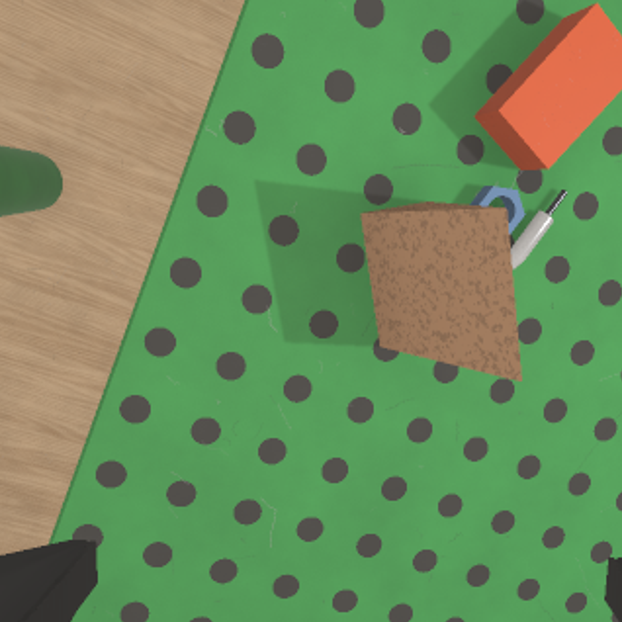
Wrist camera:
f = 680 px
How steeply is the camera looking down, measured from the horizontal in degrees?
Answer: 76
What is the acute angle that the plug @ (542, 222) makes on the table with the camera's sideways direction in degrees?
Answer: 53
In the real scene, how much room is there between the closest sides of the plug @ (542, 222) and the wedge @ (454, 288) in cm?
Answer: 4.0
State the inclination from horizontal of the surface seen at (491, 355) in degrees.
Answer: 69
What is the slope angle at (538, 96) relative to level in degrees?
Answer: 0
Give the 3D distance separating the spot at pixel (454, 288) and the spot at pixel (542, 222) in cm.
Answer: 9.8
